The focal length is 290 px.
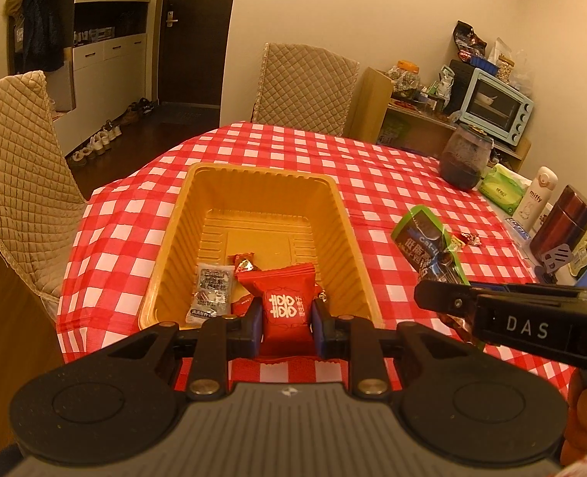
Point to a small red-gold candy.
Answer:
[243, 263]

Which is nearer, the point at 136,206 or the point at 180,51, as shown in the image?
the point at 136,206

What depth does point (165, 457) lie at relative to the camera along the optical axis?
36 millimetres

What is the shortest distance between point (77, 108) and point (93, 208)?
1999mm

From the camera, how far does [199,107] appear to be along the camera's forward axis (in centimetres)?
286.7

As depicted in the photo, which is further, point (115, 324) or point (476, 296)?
point (115, 324)

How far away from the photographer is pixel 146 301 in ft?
0.73

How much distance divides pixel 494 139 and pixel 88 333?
172.7 centimetres

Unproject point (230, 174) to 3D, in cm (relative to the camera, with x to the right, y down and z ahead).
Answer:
(-9.1, -9.3, 40.3)

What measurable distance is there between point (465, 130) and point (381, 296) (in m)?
0.54

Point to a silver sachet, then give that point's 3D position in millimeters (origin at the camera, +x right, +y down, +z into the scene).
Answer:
(212, 290), at (-86, 55, 294)

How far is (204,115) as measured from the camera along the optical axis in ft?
8.95

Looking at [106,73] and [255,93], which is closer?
[255,93]

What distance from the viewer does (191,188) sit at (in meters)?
0.35

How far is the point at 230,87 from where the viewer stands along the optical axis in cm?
136.0

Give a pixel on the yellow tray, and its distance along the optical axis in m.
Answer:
(258, 184), 0.417 m

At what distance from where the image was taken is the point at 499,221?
572 millimetres

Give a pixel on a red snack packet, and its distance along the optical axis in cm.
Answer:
(283, 305), 14.4 cm

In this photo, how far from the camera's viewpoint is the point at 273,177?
41.4cm

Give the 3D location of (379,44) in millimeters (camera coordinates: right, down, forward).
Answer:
(452, -999, 1184)

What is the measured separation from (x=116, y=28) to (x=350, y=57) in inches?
89.87
